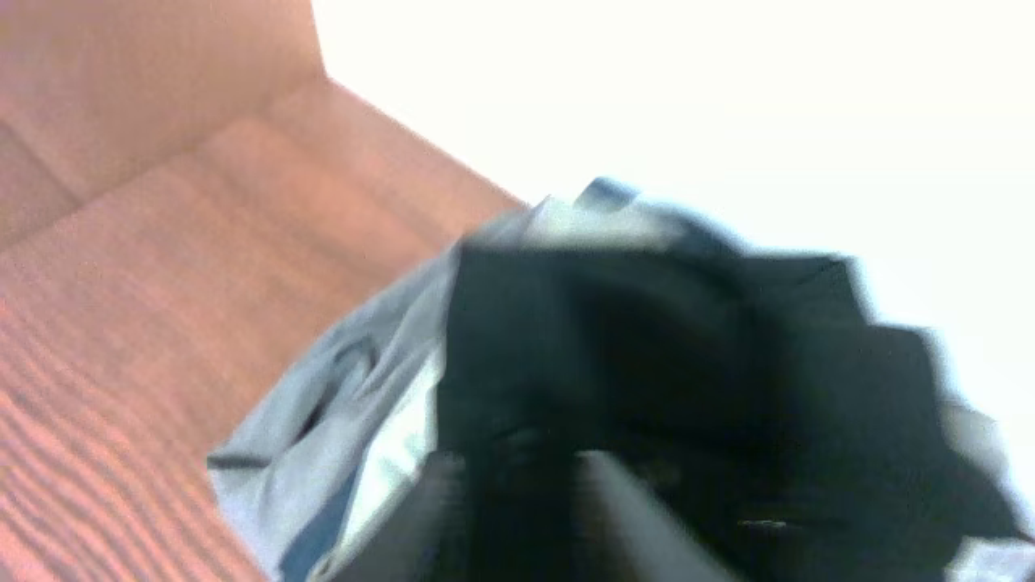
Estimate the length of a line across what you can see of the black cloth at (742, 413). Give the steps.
True size: about 19.1 cm
Opposite edges: (439, 413), (937, 413)
Size in the image = 937 - 439 = 498 px
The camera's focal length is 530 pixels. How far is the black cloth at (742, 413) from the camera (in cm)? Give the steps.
Distance = focal length * true size / size in the image = 530 * 19.1 / 498 = 20.3 cm
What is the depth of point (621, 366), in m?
0.223
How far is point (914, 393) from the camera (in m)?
0.205
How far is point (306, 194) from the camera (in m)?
0.390
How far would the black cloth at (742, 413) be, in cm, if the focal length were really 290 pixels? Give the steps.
Distance = focal length * true size / size in the image = 290 * 19.1 / 498 = 11.1 cm
